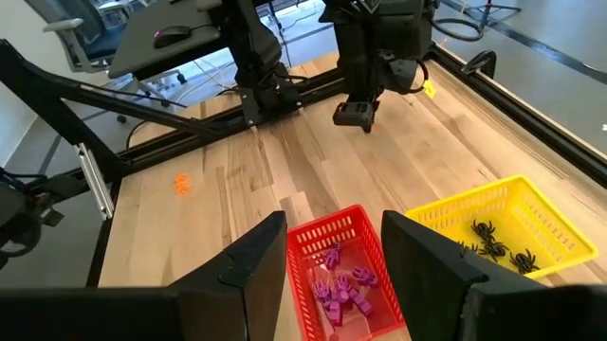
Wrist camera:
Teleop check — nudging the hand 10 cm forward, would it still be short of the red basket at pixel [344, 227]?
Yes.
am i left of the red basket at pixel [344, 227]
Yes.
